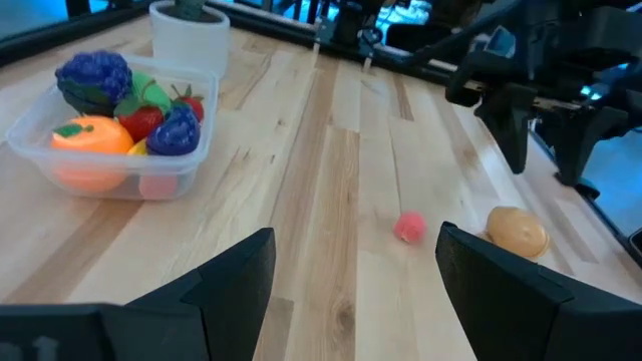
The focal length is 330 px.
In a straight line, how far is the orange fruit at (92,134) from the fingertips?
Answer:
217 millimeters.
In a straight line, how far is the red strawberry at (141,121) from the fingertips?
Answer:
218 millimeters.
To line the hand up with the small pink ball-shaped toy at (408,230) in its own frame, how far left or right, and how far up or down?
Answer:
65 millimeters to the right; 83 millimeters down.
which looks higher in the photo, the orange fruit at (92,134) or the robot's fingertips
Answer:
The orange fruit at (92,134).
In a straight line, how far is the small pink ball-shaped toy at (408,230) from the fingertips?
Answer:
194 millimeters.
